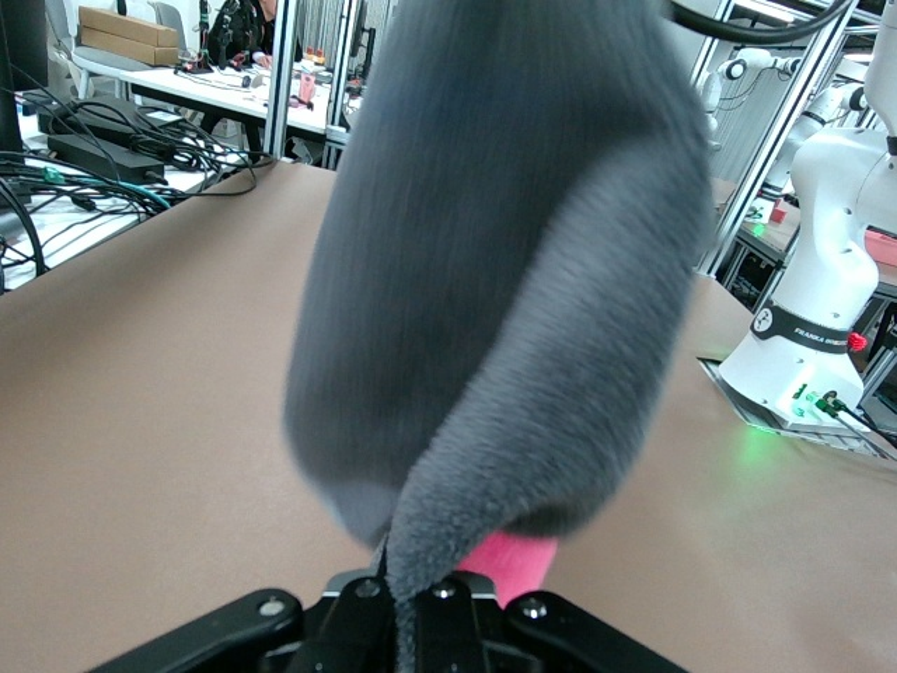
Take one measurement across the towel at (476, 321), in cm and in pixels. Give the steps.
Physical span ≈ 8.9 cm
Endpoints: (309, 274), (663, 375)
Apparent span = √((663 - 309)² + (375 - 274)²) = 368 px
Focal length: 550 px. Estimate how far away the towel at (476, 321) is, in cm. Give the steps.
Depth = focal length × physical span / apparent span = 550 × 8.9 / 368 = 13.3 cm
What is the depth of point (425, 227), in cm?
12.8
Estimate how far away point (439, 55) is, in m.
0.114
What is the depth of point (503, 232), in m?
0.127
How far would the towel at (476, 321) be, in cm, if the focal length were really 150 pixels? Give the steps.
Depth = focal length × physical span / apparent span = 150 × 8.9 / 368 = 3.6 cm
